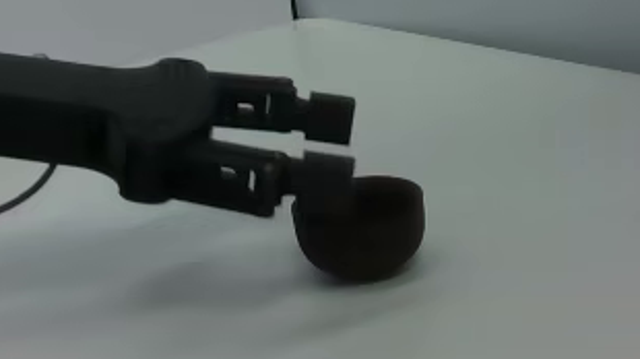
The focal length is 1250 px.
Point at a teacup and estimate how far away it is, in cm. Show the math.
Location: (362, 227)
Edges: (296, 230), (424, 230)
Size in pixels = 424 − 296 = 128 px
Real size ≈ 4.8 cm
Depth = focal length × real size ÷ size in pixels = 1250 × 4.8 ÷ 128 = 46.9 cm
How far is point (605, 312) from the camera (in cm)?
42.5
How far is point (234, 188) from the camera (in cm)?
44.2
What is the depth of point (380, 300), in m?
0.459
